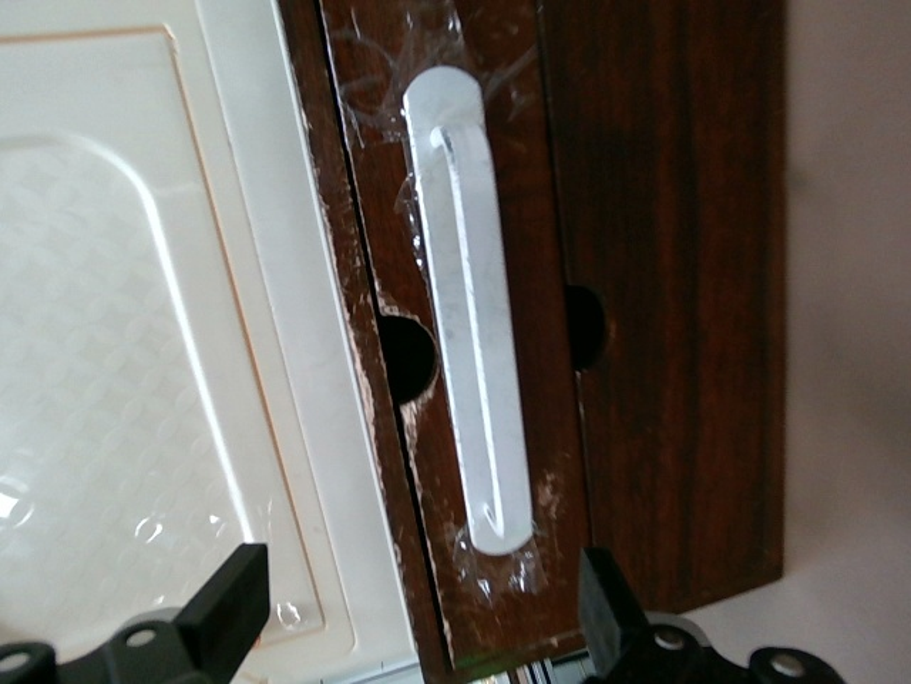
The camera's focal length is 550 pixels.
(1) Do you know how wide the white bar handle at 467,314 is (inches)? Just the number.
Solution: 1.2
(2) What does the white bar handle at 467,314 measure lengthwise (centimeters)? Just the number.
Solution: 21.1
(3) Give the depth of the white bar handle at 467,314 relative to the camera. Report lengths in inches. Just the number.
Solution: 8.8
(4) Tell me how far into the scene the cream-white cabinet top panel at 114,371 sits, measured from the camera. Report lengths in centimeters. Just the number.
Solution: 22.7
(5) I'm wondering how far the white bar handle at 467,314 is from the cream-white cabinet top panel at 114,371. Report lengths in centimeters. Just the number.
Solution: 14.8
